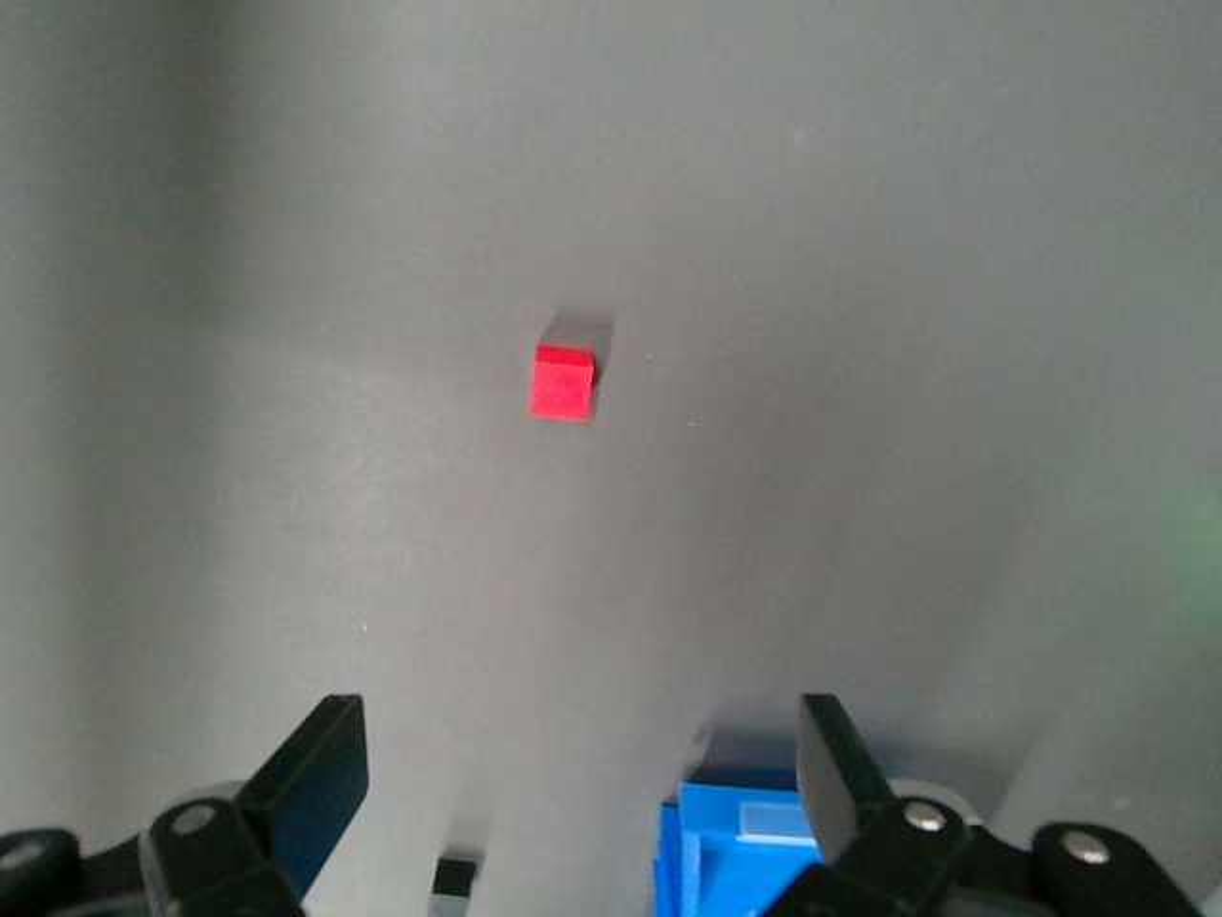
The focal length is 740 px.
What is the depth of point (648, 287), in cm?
46.5
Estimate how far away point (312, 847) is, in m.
0.125
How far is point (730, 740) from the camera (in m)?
0.628
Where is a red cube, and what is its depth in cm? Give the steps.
Position in the image: (562, 390)
Opposite edges: (558, 420), (566, 347)
Apparent size = √((566 − 558)² + (420 − 347)²) = 73 px
Actual size ≈ 4.6 cm
Distance from the camera = focal length × actual size / apparent size = 740 × 4.6 / 73 = 46.6 cm
